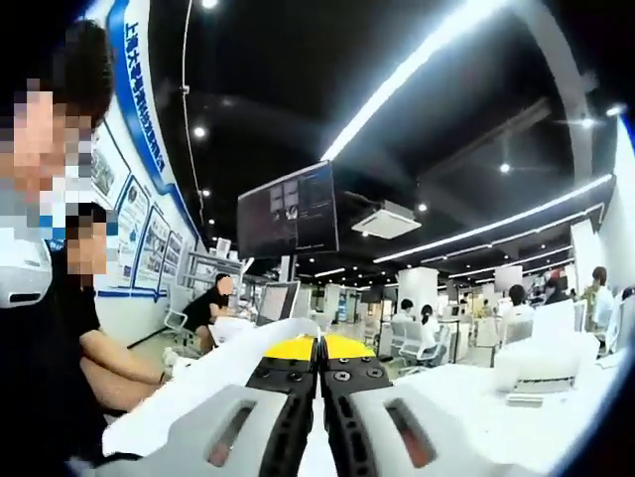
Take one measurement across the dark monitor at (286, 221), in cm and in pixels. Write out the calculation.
True size ≈ 34.0 cm
Opposite edges: (282, 177), (290, 254)
Size in the image = √((290 − 282)² + (254 − 177)²) = 77 px
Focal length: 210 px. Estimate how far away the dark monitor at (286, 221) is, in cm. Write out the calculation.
Depth = focal length × true size ÷ size in the image = 210 × 34.0 ÷ 77 = 92.7 cm
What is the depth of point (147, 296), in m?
2.141
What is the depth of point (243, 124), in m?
2.112
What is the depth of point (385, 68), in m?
1.320
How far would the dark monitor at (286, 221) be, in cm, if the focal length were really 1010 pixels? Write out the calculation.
Depth = focal length × true size ÷ size in the image = 1010 × 34.0 ÷ 77 = 446.0 cm
